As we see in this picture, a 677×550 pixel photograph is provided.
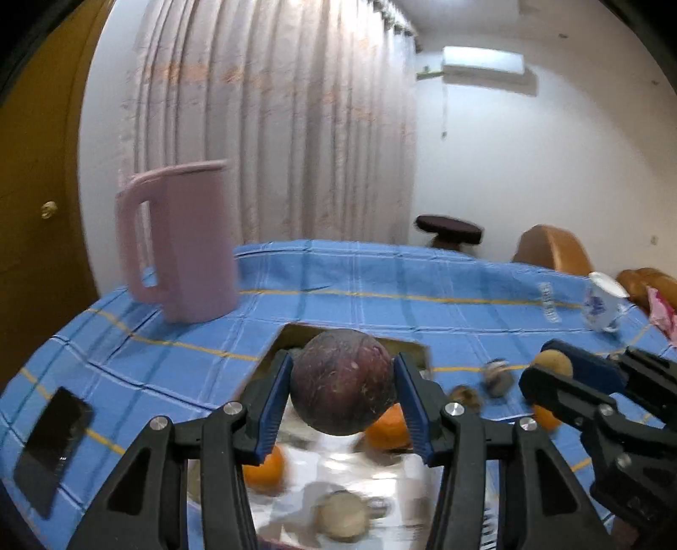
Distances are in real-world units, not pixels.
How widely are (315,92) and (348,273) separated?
1.254 metres

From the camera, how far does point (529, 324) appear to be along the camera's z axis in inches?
13.87

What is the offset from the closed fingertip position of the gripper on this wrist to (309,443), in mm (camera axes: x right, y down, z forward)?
(-25, 89, 55)

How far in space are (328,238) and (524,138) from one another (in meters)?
2.178

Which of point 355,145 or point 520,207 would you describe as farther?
point 520,207

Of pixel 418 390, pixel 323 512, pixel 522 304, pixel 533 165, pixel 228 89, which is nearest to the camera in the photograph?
pixel 418 390

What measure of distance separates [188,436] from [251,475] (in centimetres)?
9.8

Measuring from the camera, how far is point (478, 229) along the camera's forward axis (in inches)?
76.77

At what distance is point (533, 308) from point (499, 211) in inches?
90.36

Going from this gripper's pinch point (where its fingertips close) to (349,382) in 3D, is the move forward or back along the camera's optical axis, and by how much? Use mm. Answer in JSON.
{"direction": "back", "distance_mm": 34}

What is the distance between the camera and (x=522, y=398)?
0.720 feet

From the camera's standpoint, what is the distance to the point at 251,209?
3.613 ft

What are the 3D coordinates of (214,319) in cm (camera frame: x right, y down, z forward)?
(-17.9, 3.9, 33.8)

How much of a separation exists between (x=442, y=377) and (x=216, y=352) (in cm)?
25.8

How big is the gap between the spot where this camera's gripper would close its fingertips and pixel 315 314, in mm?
236

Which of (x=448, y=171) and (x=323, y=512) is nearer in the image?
(x=323, y=512)

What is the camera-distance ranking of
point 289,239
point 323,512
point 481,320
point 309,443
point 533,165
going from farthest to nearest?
point 533,165
point 289,239
point 481,320
point 309,443
point 323,512

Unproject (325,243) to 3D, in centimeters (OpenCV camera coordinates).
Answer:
(-2.8, -8.6, 46.2)

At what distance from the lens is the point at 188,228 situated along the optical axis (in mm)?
278

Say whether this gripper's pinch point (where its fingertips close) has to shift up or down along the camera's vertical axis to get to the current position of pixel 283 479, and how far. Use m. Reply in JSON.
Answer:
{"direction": "down", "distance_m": 0.093}

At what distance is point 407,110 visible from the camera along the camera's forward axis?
1.945 m

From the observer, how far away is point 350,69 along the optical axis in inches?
46.84

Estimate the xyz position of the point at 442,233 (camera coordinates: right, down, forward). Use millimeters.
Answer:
(837, -480, 1992)

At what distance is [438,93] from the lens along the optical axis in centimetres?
192.5

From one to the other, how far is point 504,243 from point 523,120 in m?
1.316

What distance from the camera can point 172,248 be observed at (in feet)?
0.905

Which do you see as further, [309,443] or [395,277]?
[395,277]
